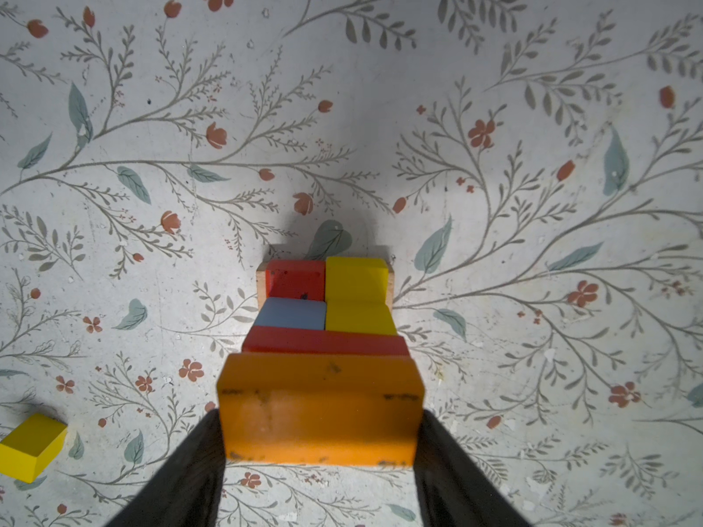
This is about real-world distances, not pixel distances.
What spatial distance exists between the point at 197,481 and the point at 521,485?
244 millimetres

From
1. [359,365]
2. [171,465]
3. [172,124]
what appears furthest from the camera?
[172,124]

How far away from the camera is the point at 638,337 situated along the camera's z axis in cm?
19.5

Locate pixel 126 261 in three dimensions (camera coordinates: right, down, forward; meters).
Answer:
(-0.135, -0.001, 0.164)

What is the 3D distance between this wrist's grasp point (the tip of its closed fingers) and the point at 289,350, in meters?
0.03

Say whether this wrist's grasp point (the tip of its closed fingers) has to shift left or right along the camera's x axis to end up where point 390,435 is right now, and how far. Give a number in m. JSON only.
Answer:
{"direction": "right", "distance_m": 0.022}

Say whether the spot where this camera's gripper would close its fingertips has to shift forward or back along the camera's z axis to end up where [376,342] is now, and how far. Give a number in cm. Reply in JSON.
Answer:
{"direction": "forward", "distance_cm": 1.9}

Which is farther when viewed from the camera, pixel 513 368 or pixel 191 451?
pixel 513 368

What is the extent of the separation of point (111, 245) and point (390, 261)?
164mm

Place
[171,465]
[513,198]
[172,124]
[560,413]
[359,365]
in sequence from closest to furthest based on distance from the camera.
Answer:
[171,465]
[359,365]
[172,124]
[513,198]
[560,413]

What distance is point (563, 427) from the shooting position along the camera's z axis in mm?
213

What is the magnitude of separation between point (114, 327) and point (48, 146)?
0.10m

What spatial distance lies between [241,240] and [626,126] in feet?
0.67

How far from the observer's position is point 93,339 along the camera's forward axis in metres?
0.18

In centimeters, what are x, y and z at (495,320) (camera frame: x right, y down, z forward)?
(8.5, 3.2, 18.8)

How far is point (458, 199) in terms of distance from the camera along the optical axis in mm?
165

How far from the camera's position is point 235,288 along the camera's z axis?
173 millimetres

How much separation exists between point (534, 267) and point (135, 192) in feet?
0.75

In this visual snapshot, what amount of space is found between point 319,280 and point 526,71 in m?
0.14

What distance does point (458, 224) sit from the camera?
16.9 cm

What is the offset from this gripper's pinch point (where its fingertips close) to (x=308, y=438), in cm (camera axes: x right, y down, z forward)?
(-0.2, -0.1, -0.9)

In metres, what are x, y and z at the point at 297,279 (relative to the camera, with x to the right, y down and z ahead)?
(-0.027, 0.007, 0.142)

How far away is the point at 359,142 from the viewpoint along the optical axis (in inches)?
6.02

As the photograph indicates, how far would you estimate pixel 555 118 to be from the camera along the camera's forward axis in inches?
6.12

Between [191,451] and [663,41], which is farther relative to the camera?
[663,41]

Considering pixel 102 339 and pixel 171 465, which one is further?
pixel 102 339

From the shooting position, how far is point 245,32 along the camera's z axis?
0.443 feet
